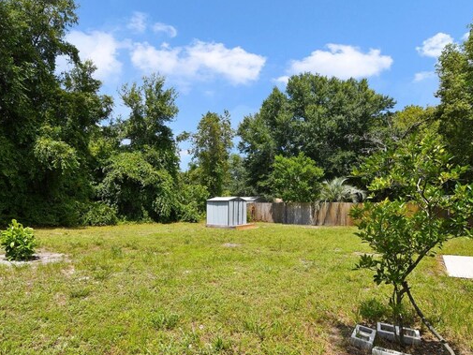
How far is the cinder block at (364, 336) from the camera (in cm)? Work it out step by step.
Edges: (350, 334), (374, 341)
True span ≈ 21.8 cm
Span in pixels = √((374 − 350)² + (341 − 334)²) = 25 px
Focal length ≈ 290 px
Distance from the camera = focal length × true span / span in pixels = 290 × 21.8 / 25 = 252.9 cm
